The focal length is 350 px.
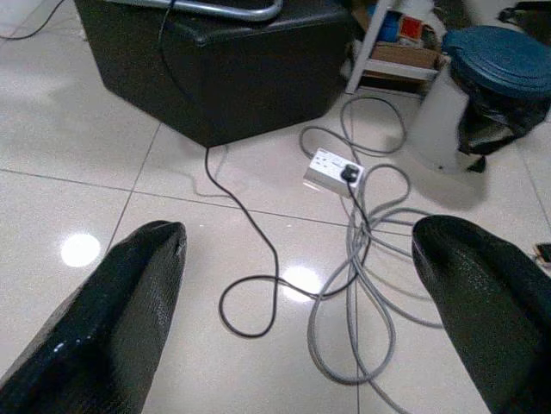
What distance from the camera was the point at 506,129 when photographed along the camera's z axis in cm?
81.1

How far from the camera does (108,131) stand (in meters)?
0.94

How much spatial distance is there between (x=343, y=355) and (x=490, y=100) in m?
0.64

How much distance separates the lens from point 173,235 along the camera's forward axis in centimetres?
9.1

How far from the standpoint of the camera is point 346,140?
1033 mm

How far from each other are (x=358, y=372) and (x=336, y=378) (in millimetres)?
47

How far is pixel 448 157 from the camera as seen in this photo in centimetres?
95.5

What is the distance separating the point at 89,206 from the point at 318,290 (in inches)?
21.94

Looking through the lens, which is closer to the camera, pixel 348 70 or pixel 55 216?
pixel 55 216

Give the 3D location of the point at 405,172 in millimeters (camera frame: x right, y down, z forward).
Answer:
(372, -89, 988)

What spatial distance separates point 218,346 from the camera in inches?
26.83

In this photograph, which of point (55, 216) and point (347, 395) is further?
point (55, 216)

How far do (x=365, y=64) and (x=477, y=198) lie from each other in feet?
1.65

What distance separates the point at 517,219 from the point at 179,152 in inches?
36.21

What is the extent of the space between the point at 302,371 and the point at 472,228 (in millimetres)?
668

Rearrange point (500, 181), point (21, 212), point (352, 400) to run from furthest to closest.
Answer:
point (500, 181)
point (21, 212)
point (352, 400)

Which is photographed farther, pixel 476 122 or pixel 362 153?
pixel 362 153

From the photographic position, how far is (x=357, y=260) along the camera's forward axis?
0.82 meters

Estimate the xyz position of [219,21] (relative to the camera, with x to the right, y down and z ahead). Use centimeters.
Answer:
(-10.8, -36.9, 71.3)

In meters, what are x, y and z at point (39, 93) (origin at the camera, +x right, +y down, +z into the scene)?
(-0.654, -0.308, 0.988)

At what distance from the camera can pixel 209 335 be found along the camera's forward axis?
0.69 m

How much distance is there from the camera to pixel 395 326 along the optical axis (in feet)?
2.44

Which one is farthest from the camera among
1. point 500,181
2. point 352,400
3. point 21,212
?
point 500,181
